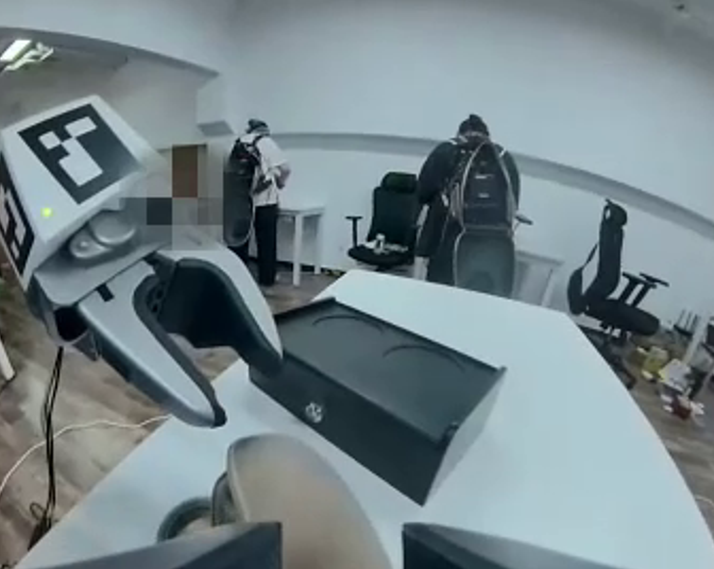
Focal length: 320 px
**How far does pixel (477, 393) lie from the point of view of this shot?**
Around 10.7 in.

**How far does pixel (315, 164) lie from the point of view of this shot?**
Around 129.7 in.

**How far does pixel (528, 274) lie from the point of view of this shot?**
Around 115.0 in.

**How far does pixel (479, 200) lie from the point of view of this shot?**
Around 62.5 in.

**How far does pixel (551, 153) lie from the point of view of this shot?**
Around 101.2 in.

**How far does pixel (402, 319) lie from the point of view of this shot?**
Around 24.0 in.

